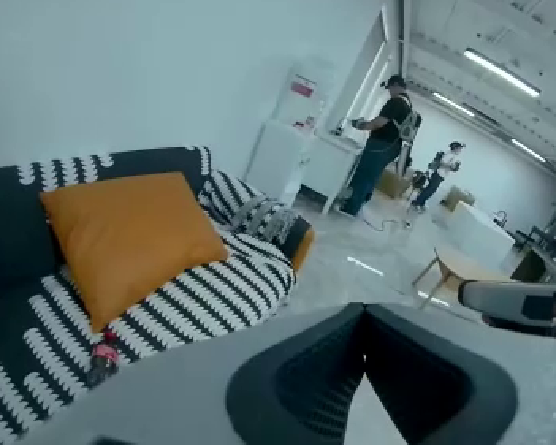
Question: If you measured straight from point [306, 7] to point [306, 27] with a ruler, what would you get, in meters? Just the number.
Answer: 0.140

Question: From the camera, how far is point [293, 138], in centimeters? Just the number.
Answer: 146.3

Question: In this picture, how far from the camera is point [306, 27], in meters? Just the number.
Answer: 1.244

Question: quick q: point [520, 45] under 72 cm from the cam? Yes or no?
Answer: no

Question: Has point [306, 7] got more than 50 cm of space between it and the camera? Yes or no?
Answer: yes

